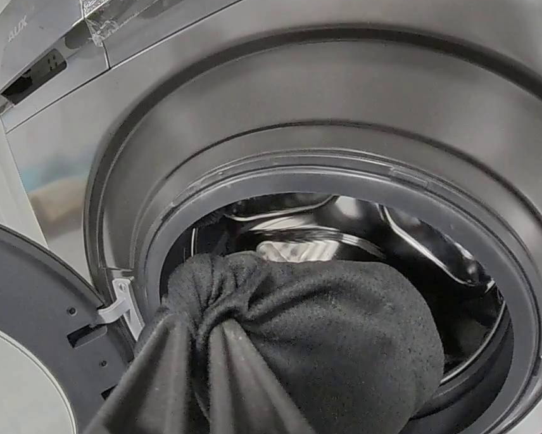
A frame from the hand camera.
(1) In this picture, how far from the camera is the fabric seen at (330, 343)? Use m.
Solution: about 0.10 m
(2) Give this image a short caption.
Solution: Dark cloth at a washing machine's opening
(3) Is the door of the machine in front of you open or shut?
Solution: The door is open, swung out to the left.
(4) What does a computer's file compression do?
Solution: It makes files smaller so they take up less storage and can be sent faster.
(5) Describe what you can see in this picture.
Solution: A gripper holds a bunched-up piece of dark fabric at the round opening of a grey front-loading washing machine.
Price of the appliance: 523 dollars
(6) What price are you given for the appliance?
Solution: 523 dollars
